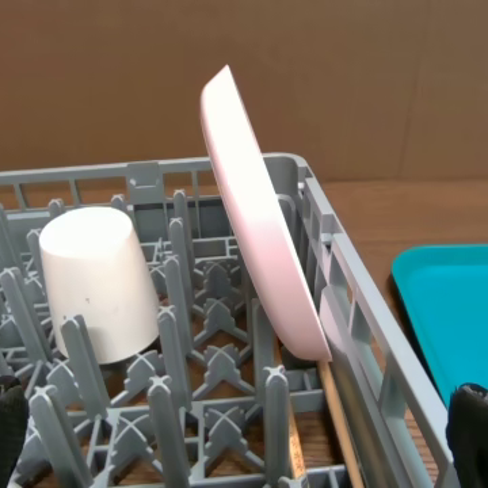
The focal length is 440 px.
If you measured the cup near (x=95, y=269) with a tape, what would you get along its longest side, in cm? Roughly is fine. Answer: 10 centimetres, roughly.
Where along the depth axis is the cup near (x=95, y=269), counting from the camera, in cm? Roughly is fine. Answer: Close to 26 centimetres.
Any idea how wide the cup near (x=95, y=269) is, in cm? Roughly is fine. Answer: Around 6 centimetres, I'd say.
